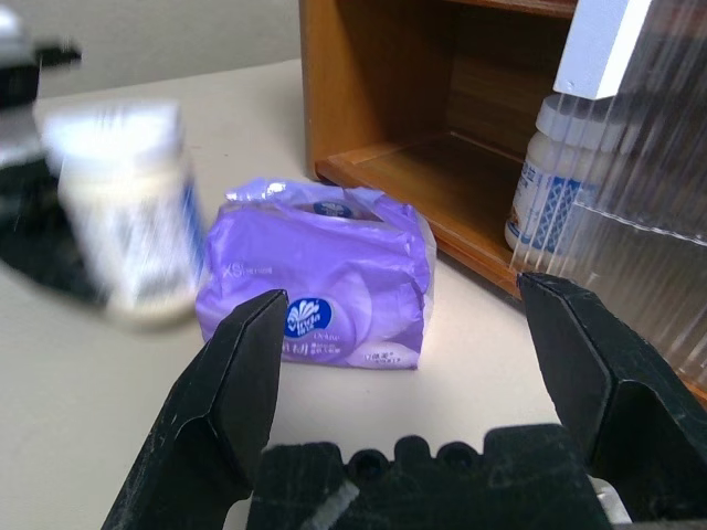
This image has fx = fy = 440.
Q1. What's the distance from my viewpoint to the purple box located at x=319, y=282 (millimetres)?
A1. The purple box located at x=319, y=282 sits about 186 mm away.

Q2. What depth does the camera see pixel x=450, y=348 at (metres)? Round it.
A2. That's 0.24 m.

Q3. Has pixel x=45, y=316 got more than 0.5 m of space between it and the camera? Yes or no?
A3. No.

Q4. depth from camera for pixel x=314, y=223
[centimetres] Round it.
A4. About 21 cm.

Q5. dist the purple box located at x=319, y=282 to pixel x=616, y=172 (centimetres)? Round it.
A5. roughly 14 cm

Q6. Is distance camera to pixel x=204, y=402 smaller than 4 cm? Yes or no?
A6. No.

